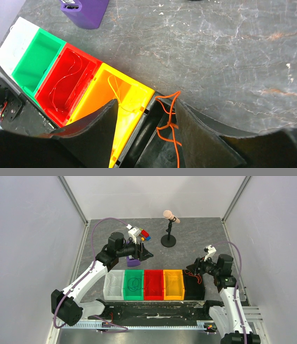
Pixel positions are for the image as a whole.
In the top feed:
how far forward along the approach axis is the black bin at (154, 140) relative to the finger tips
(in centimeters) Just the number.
2.1

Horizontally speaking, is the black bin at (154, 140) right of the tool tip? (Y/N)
Y.

